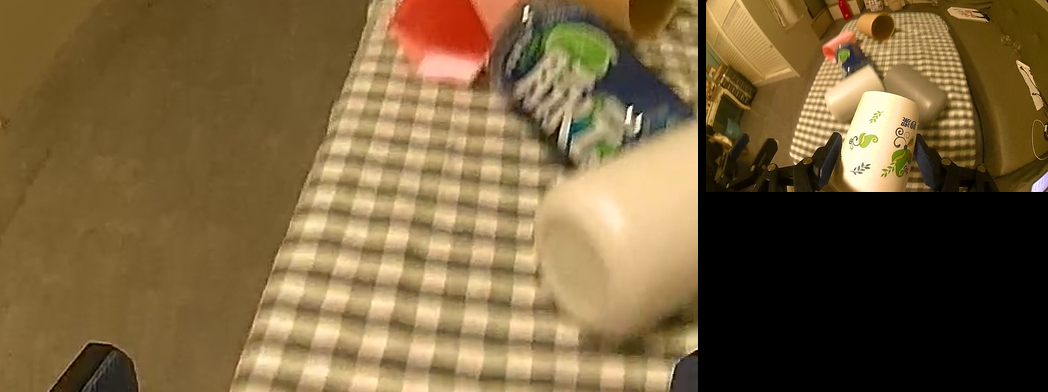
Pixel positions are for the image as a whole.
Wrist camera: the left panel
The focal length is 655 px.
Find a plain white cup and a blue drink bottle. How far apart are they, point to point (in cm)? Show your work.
Plain white cup: at (660, 227), depth ≈ 23.1 cm
Blue drink bottle: at (580, 89), depth ≈ 29.8 cm
Offset across the image ≈ 6.0 cm
Depth offset = 29.8 - 23.1 = 6.7 cm
Straight-line distance = √(offset across the image² + depth offset²) = √(6.0² + 6.7²) = 9.0 cm
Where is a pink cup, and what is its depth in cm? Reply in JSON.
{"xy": [453, 15], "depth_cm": 38.1}
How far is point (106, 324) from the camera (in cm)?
83.4
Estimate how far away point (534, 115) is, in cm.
32.9
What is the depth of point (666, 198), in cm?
23.6
